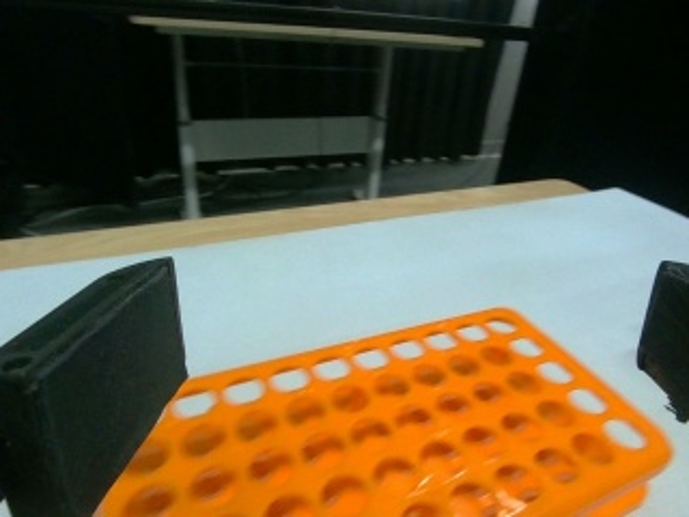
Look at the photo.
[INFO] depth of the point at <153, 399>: 8 cm
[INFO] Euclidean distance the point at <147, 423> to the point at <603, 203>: 67 cm
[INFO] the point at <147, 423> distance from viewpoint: 8 cm
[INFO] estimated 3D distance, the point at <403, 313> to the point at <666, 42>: 115 cm
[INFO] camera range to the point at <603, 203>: 62 cm
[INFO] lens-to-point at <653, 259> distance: 48 cm
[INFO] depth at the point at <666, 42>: 107 cm
